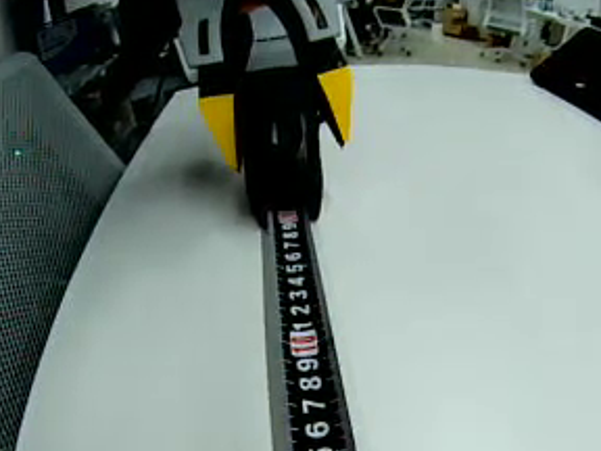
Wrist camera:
Say the depth of point (207, 441). [cm] Digits only. -> 14.5
Say the depth of point (405, 72). [cm] Digits only. -> 55.2
Say the depth of point (234, 49). [cm] Digits only. -> 26.6
Say the depth of point (197, 316). [cm] Digits only. -> 20.1
